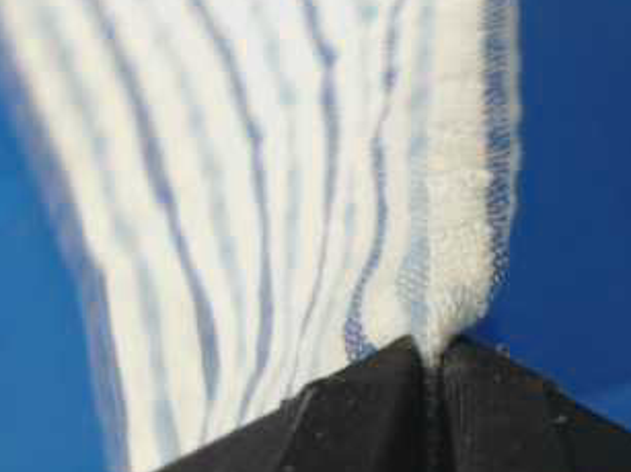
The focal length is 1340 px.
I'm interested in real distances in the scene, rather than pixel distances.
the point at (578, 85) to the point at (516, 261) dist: 2 inches
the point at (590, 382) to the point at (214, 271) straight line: 3 inches
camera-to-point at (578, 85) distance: 12 inches
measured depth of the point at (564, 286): 11 inches
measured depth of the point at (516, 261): 12 inches
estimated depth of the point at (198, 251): 12 inches
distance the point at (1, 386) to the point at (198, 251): 2 inches
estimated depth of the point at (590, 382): 11 inches
